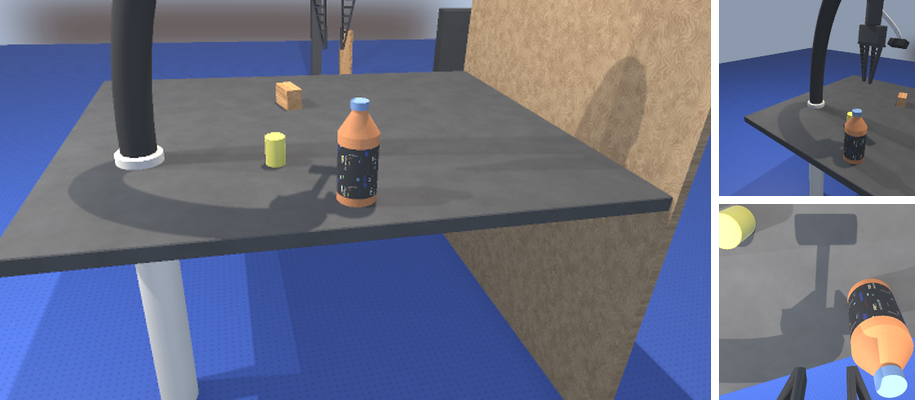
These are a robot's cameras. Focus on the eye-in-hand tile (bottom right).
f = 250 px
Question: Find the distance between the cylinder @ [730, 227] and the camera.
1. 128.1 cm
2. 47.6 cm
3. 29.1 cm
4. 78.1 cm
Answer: 3

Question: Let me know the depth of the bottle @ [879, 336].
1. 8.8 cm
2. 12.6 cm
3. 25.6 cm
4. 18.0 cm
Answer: 3

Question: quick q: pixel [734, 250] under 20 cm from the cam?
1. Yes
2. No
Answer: 2

